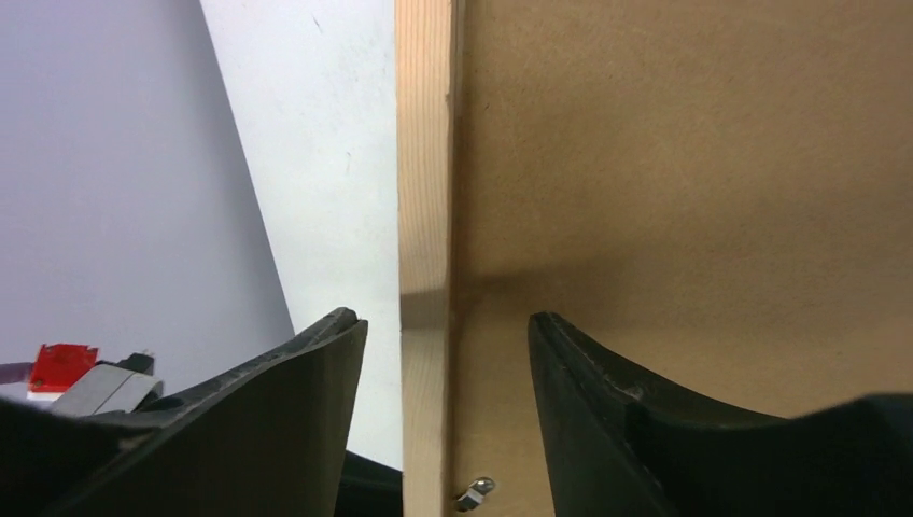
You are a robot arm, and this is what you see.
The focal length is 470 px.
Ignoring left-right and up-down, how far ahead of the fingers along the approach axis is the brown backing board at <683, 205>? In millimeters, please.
17 millimeters
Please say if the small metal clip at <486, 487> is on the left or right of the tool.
right
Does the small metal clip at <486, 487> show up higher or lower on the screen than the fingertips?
lower
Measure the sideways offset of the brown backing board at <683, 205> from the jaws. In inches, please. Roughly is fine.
3 inches to the right
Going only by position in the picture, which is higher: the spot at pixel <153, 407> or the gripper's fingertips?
the gripper's fingertips
